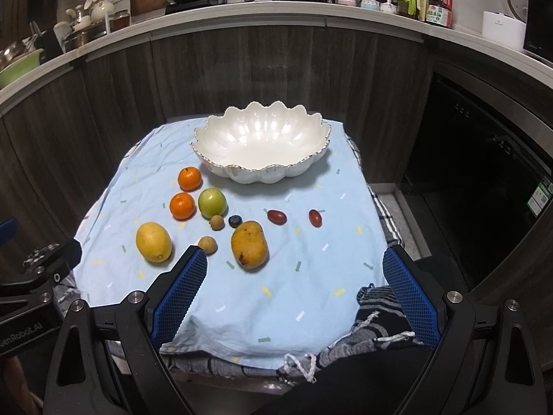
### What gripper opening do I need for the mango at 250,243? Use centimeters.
Around 4.9 centimeters, I'd say.

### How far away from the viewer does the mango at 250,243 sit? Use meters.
Approximately 0.296 meters.

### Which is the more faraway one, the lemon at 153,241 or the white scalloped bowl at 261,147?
That's the white scalloped bowl.

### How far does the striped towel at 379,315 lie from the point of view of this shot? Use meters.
Maybe 0.210 meters.

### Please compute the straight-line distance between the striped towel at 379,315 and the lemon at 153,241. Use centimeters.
29.6 centimeters

